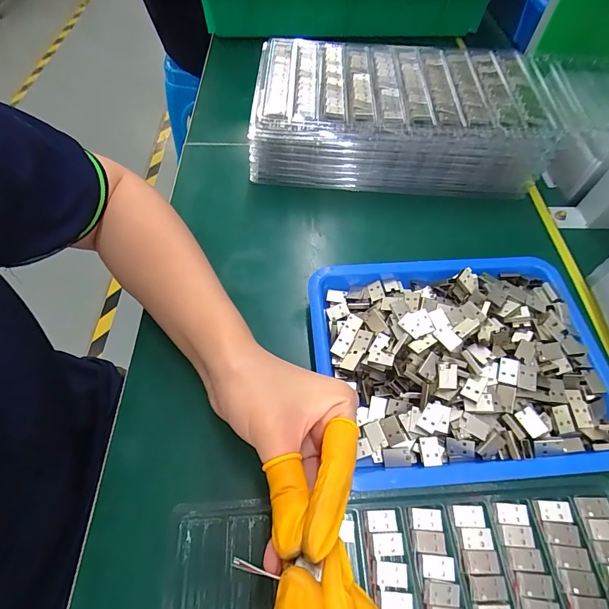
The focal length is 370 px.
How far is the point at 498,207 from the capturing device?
0.398 meters

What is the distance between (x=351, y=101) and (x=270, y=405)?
31.3 cm

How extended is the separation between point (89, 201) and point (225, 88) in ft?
1.128

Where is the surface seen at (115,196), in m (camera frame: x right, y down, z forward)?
(-0.155, -0.089, 0.300)

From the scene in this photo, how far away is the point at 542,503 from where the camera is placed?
240 millimetres

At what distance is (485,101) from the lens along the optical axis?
365 mm

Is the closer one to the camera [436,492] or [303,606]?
[303,606]

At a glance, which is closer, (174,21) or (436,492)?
(436,492)

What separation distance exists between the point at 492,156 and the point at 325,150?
16.3 cm

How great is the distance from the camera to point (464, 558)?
225 mm

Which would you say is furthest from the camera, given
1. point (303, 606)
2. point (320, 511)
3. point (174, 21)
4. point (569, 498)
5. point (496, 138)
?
point (174, 21)

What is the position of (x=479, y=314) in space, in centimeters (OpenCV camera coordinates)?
(13.1, 0.8, 27.5)

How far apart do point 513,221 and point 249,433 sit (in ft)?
1.193

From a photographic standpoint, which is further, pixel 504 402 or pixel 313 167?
pixel 313 167

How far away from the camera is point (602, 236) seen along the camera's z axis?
0.378 m

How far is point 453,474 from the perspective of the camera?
0.765 feet

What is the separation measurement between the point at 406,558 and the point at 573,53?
0.563 m

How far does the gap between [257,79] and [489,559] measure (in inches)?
18.69

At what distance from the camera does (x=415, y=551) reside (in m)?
0.226

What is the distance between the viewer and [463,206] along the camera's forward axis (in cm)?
40.4

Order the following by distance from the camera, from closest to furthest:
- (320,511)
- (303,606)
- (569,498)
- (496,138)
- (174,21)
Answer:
1. (303,606)
2. (320,511)
3. (569,498)
4. (496,138)
5. (174,21)

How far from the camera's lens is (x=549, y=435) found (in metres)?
0.246

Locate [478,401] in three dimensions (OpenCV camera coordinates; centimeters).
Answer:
(11.7, 6.5, 24.6)
